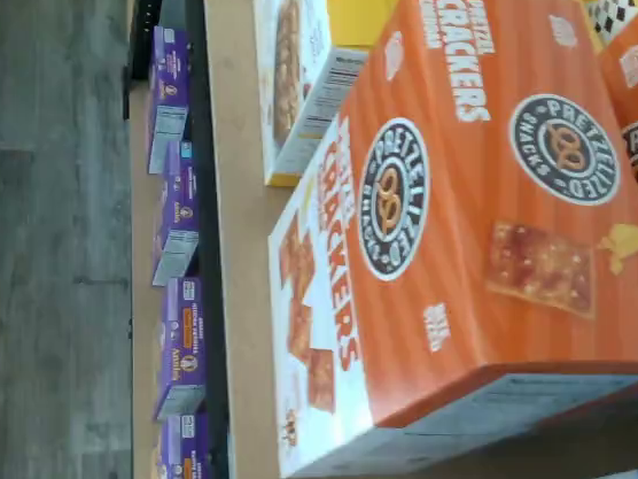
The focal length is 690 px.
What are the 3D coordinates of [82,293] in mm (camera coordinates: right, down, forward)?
(-370, 84, 1092)

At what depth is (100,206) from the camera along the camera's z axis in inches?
45.86

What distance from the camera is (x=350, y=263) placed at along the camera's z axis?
272 mm

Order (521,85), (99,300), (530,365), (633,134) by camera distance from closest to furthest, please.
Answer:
(530,365) < (521,85) < (633,134) < (99,300)

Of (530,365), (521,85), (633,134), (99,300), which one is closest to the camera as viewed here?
(530,365)

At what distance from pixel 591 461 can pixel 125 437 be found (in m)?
0.77

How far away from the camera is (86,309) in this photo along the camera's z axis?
42.63 inches

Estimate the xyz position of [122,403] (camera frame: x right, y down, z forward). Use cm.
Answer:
(-29.3, 24.4, 103.8)

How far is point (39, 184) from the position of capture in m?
1.15

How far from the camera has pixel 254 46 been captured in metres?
0.48

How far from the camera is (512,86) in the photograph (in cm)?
22.4

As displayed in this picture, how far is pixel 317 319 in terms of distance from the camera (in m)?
0.31

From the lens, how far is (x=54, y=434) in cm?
99.3

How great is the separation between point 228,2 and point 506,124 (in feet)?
1.07

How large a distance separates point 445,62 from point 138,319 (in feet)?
2.95

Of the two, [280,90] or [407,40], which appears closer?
[407,40]

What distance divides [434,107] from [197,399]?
0.72 m

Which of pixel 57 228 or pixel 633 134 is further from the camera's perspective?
pixel 57 228

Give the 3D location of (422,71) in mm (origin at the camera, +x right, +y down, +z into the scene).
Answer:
(34, -54, 224)

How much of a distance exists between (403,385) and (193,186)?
2.433 feet

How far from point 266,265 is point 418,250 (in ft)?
0.66

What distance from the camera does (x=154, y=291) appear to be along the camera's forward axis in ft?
3.52

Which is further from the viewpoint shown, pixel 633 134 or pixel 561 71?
pixel 633 134
